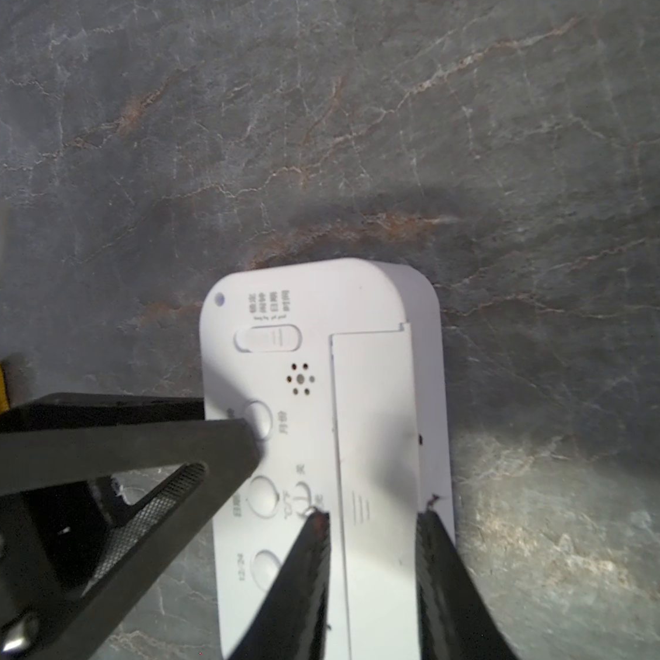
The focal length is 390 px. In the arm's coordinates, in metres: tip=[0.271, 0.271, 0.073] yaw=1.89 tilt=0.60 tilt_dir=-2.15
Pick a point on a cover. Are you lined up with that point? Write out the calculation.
Cover: at (370, 428)
Where the gripper would land if lowered straight down: (390, 510)
Gap right in the image ~ -0.007 m
Gap up in the image ~ 0.020 m
Image right, in the arm's axes = (cos(yaw), sin(yaw)) = (cos(1.89), sin(1.89)) = (-0.314, 0.949)
Image up, in the arm's axes = (-sin(yaw), cos(yaw)) = (-0.949, -0.314)
Move = gap right * image right + gap up * image up = -0.007 * (-0.314, 0.949) + 0.020 * (-0.949, -0.314) = (-0.017, -0.013) m
Goal = tip + move = (0.271, 0.271) + (-0.017, -0.013) = (0.254, 0.258) m
Distance to move = sqrt((-0.017)**2 + (-0.013)**2) = 0.021 m
Lined up (within 0.02 m)? 0.021 >= 0.02, so no
